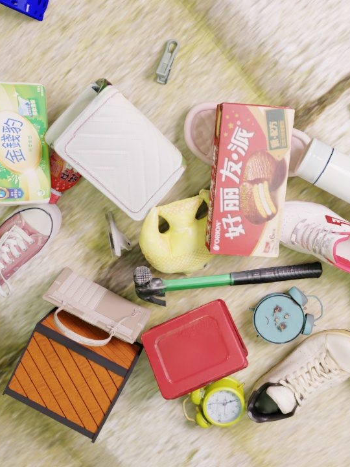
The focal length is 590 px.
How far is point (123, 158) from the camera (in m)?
0.91
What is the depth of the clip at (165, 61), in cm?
99.1
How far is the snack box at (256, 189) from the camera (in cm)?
94.0
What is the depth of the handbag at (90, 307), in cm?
98.7
